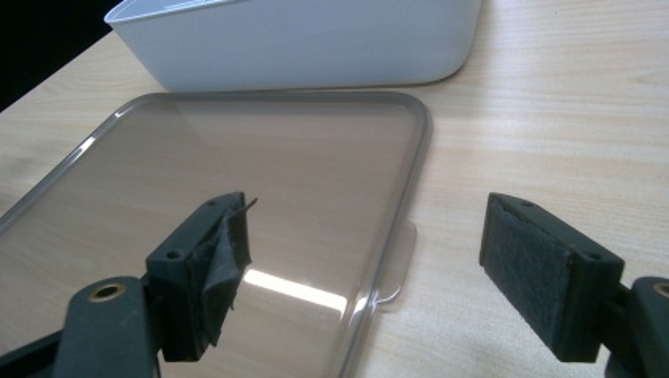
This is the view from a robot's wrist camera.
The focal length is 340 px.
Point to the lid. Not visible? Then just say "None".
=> (261,172)
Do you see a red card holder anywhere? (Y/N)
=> N
